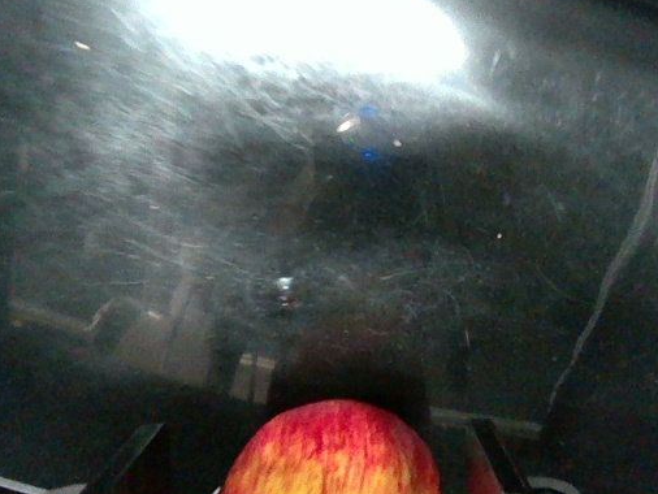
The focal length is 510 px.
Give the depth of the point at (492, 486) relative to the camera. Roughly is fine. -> 5 inches.
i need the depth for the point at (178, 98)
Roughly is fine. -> 6 inches.
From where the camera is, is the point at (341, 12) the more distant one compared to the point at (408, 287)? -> No.
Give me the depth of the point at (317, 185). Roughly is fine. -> 6 inches.
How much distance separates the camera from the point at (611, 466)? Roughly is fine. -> 7 inches.
